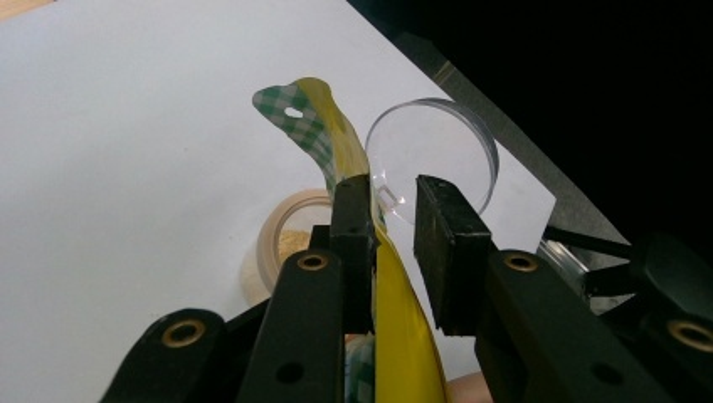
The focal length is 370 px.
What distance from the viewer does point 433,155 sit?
21.0 cm

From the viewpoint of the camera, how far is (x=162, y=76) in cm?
32.0

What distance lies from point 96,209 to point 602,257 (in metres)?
1.757

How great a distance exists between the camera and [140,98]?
0.305 metres

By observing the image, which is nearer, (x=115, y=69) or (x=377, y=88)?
(x=115, y=69)

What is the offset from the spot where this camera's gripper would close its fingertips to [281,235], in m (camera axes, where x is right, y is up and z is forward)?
(-0.057, -0.020, 0.118)

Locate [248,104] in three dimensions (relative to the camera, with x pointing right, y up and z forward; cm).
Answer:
(-10.3, 9.2, 34.4)

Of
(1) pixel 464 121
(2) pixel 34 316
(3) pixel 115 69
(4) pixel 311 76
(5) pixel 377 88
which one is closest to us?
(1) pixel 464 121

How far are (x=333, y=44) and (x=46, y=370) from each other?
1.257ft

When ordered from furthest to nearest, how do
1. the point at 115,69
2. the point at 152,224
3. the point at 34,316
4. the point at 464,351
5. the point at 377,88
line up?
the point at 377,88 > the point at 464,351 > the point at 115,69 > the point at 152,224 > the point at 34,316

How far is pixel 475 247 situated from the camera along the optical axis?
7.8cm

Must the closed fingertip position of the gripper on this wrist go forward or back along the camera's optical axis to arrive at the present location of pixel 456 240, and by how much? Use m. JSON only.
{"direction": "back", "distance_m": 0.034}

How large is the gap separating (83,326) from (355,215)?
0.796 feet

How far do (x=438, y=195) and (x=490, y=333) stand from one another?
37 millimetres

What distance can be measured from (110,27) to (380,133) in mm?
276

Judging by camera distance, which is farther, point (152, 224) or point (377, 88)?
point (377, 88)

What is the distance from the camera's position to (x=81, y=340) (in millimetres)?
233

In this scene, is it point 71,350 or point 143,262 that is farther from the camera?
point 143,262

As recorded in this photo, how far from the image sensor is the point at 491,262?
7.5cm

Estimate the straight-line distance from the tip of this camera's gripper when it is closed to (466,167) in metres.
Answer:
0.103

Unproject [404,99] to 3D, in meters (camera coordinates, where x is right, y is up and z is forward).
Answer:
(0.057, 0.121, 0.433)

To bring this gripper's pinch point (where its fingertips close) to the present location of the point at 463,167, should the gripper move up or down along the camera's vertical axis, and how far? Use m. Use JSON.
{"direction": "up", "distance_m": 0.021}

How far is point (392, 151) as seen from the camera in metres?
0.219

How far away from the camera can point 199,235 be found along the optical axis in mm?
285

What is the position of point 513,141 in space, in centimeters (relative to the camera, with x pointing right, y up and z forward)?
(64.7, 24.7, 150.0)

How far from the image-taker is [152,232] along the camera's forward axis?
272 mm

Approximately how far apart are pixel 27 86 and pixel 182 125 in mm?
108
